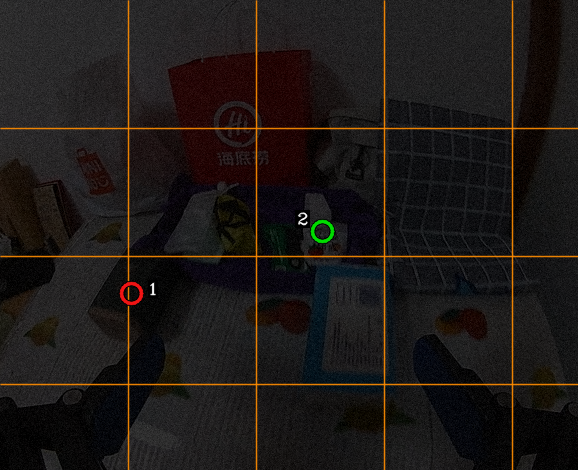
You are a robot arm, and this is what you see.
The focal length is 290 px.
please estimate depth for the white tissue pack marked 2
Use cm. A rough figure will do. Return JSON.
{"result_cm": 42}

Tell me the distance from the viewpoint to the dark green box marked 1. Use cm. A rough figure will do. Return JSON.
{"result_cm": 32}

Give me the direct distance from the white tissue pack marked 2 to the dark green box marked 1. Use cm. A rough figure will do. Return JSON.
{"result_cm": 27}

